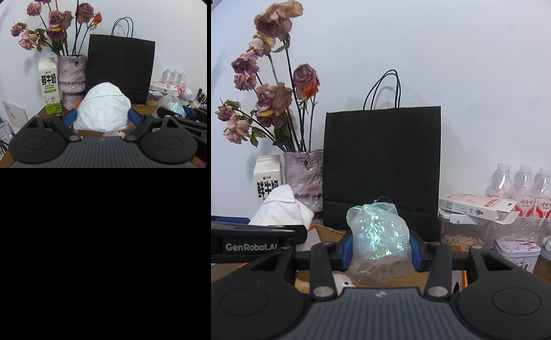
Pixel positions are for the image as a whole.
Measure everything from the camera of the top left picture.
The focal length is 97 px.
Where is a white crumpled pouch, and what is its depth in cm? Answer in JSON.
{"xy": [103, 108], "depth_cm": 13.1}
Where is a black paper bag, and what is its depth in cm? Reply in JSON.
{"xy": [120, 67], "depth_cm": 34.5}
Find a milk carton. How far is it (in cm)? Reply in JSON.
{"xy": [49, 86], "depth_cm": 33.4}
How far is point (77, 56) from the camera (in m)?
0.33
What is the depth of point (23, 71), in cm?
47.6
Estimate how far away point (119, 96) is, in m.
0.14
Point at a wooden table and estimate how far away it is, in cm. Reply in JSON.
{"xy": [42, 112], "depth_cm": 36.2}
